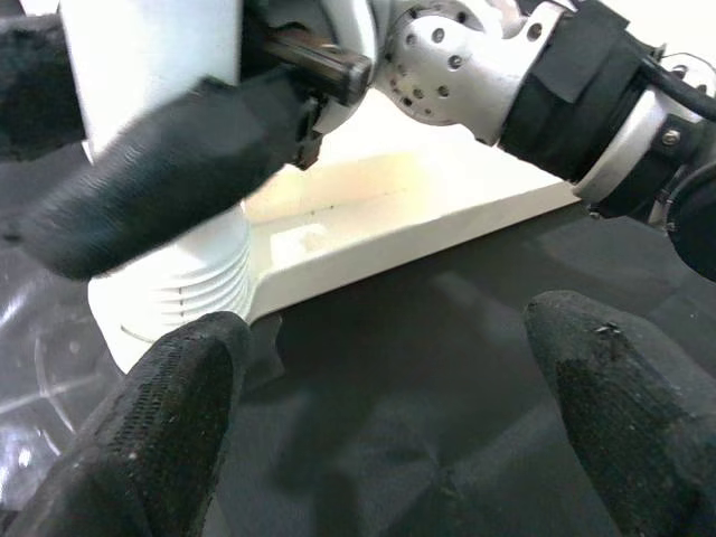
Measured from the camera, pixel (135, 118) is 8 cm away.
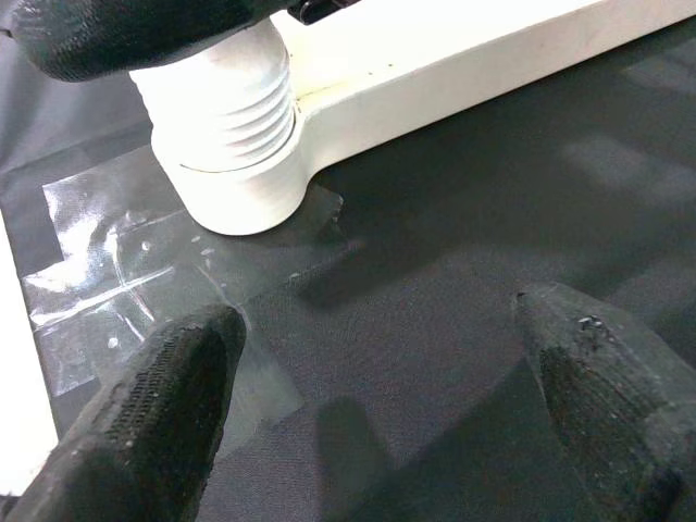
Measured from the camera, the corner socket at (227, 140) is 16 cm away.
